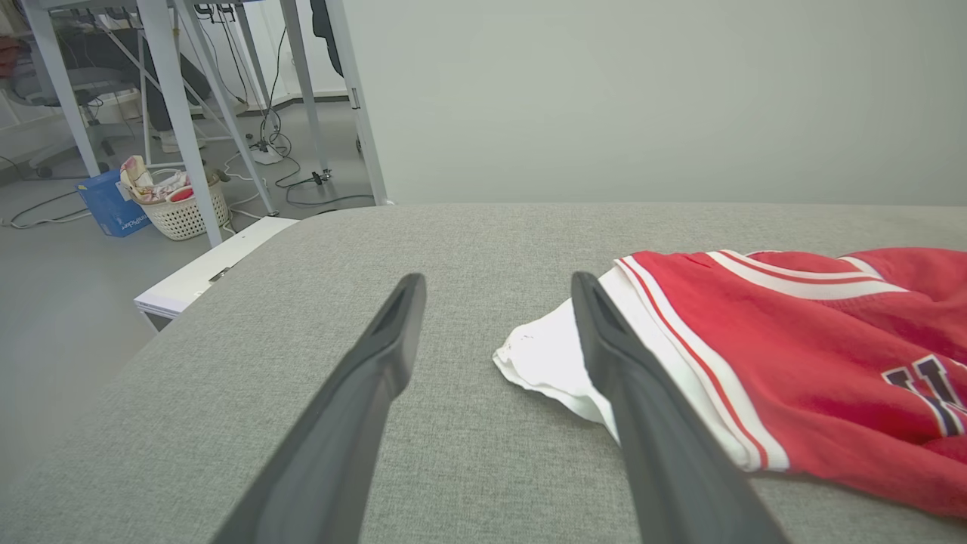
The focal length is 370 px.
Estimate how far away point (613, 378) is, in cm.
7.7
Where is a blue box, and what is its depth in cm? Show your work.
Pixel: (118, 214)
Edge pixels: (95, 176), (130, 233)
Span in the image = √((130 − 95)² + (233 − 176)²) = 67 px
Real span ≈ 21.3 cm
Distance = focal length × real span / span in the image = 370 × 21.3 / 67 = 117.6 cm
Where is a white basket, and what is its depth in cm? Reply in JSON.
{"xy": [176, 216], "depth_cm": 114.4}
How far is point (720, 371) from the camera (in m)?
0.199
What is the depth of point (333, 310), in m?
0.296
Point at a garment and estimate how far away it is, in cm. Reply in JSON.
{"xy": [807, 344], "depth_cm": 20.9}
